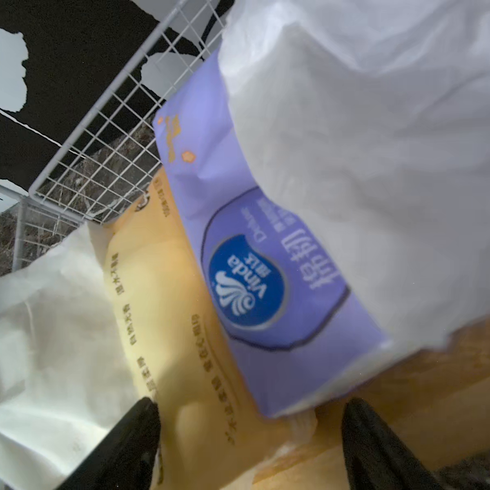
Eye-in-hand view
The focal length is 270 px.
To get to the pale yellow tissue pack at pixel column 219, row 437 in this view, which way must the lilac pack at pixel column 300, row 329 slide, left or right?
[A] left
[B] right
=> [A] left
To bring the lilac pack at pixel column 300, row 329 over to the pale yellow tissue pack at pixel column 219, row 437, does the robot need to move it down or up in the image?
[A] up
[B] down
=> [B] down
